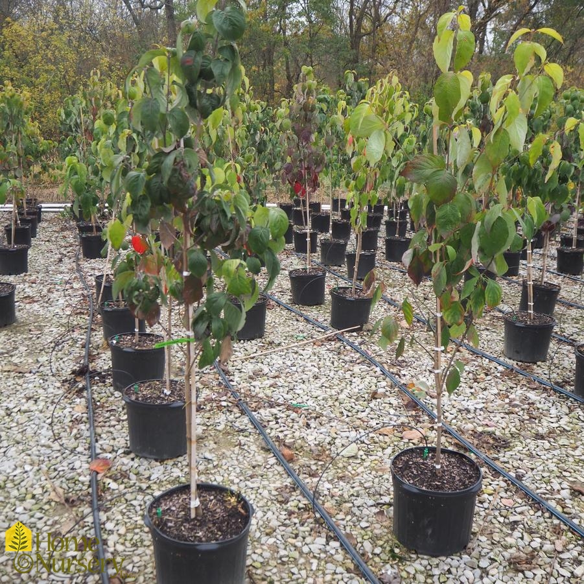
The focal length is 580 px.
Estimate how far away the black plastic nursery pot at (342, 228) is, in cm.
823.4
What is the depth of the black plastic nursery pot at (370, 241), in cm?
759.8
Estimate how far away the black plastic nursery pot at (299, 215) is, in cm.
937.5
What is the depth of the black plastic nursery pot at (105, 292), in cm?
493.4
